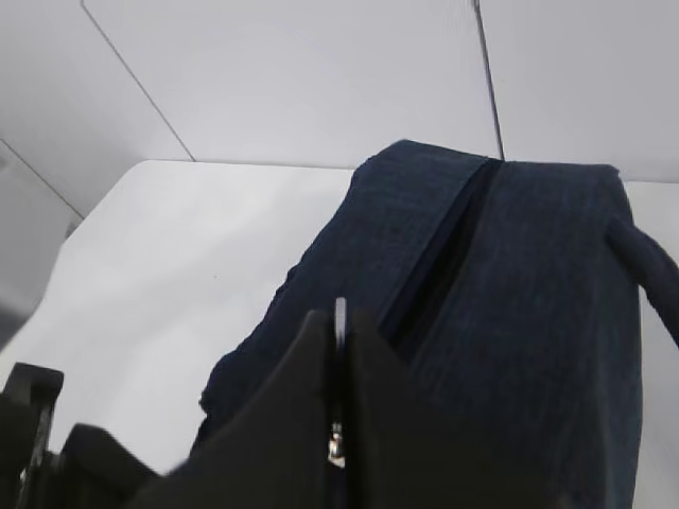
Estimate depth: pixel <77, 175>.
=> 0.872 meters
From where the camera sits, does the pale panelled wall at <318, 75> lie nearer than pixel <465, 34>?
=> No
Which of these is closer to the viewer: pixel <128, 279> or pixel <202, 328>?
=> Pixel <202, 328>
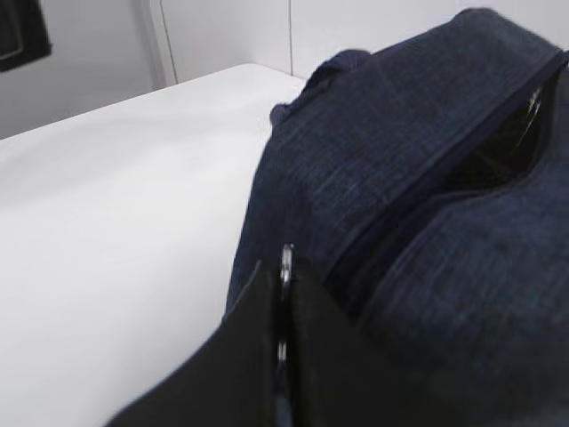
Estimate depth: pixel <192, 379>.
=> 0.067 meters
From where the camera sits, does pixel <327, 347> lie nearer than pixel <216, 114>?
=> Yes
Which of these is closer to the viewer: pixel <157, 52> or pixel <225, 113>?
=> Pixel <225, 113>
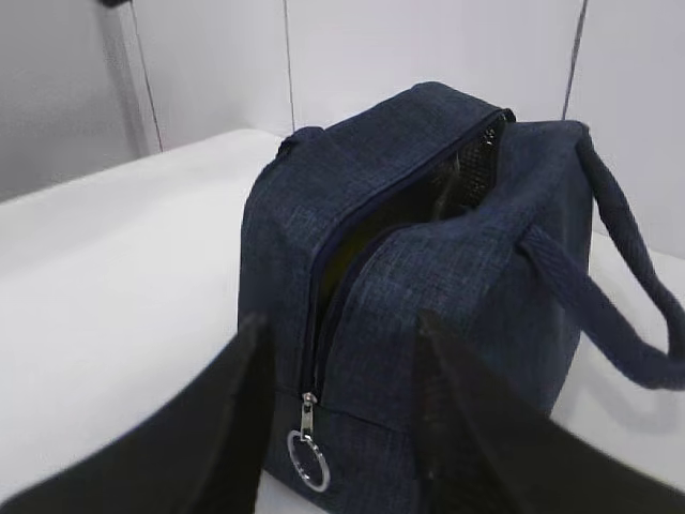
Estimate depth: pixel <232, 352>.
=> 0.097 meters
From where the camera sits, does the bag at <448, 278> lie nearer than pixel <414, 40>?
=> Yes
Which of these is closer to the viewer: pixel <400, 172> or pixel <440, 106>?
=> Pixel <400, 172>
